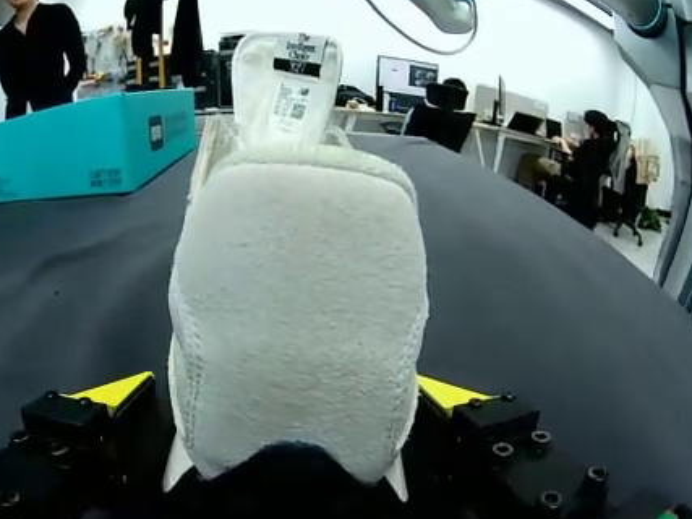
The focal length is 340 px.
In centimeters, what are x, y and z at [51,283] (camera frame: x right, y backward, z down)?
(-22.7, -19.4, 2.1)

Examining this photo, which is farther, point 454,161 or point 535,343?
point 454,161

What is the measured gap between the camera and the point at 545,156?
9.934ft

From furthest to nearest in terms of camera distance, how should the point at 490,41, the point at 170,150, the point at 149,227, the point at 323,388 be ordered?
the point at 490,41
the point at 170,150
the point at 149,227
the point at 323,388

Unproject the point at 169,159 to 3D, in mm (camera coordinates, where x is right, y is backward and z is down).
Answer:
(-301, -518, -174)

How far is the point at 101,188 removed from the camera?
37.2 centimetres

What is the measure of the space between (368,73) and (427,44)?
68.0cm

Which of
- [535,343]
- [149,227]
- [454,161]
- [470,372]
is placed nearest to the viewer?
[470,372]

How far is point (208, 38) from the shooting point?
2432mm

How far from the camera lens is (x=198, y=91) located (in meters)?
2.286

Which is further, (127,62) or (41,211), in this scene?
(127,62)

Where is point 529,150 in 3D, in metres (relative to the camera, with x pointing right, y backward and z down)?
(1.922, -3.029, -1.071)

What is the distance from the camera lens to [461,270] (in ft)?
0.918

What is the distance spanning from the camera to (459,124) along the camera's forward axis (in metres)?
1.964

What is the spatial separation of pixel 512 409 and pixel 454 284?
0.189m

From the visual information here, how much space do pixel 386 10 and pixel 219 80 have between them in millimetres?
1703

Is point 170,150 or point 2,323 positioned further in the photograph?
point 170,150

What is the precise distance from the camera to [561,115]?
318.1cm

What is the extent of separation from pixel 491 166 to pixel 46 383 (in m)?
3.476

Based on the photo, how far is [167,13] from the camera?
6.355 ft

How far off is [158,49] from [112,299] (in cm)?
253.2

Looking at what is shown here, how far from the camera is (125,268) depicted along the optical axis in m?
0.229

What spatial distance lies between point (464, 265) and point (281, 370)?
10.32 inches
